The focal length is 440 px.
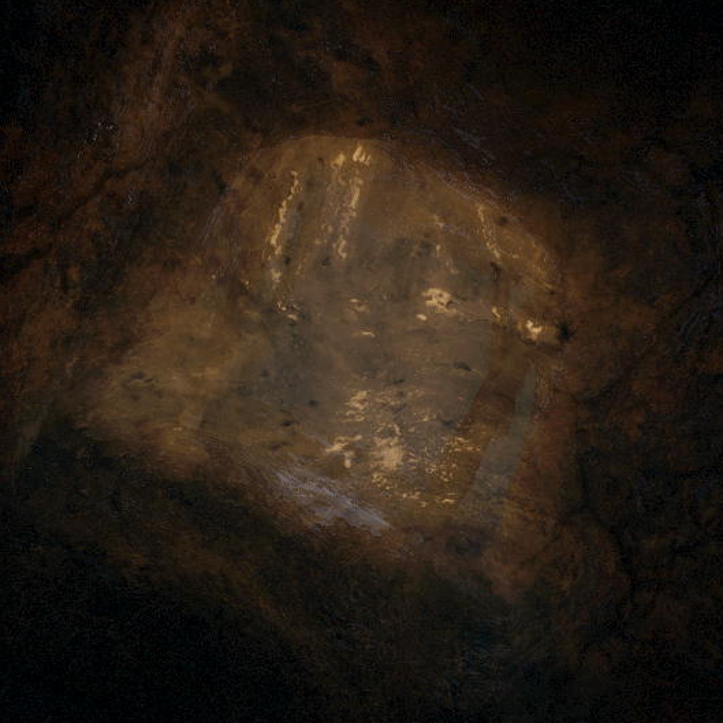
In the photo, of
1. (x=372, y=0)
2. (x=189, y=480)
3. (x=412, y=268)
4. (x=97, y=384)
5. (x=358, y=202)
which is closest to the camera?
(x=372, y=0)

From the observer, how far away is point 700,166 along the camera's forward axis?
3417mm

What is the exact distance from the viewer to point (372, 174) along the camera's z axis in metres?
6.84

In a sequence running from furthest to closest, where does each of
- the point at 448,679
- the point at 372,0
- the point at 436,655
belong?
the point at 436,655, the point at 448,679, the point at 372,0

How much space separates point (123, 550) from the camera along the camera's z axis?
3.37 m

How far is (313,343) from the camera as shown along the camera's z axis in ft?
38.4

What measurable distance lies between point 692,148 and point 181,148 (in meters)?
4.38

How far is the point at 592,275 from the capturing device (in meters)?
5.10

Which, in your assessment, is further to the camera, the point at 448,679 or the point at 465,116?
the point at 465,116

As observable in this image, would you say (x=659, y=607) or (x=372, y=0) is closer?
(x=659, y=607)

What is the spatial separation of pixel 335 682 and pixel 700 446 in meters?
3.21

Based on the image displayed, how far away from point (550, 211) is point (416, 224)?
3.25m

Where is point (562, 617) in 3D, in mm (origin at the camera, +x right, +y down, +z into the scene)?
(1797, 2292, 3830)

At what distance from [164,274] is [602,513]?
536 centimetres

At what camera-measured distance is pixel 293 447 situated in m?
7.51

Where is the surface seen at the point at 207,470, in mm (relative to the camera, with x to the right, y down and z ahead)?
(-1842, 1307, 5083)

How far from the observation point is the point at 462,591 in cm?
515

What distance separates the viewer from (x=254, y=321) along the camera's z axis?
8.85m

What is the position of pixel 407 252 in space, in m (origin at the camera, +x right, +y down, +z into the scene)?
(1.10, -2.60, 10.73)

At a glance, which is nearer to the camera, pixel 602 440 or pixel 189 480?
pixel 602 440

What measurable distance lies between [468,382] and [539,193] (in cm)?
727

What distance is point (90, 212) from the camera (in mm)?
3549

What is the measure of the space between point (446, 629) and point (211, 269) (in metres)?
5.32
